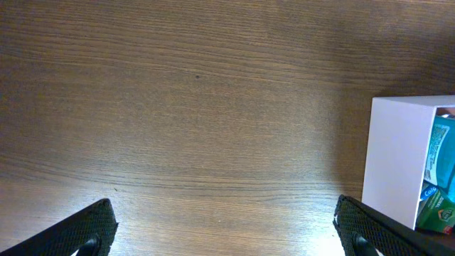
Prompt: Where along the depth axis is the green soap bar near (x=436, y=216), counting from the camera in centimeters? Round it.
Response: 30

Prompt: Shift the hand to face the green soap bar near (x=436, y=216): how much over and up or down in centimeters? Round it. Positive means right and up.
Response: 27, -16

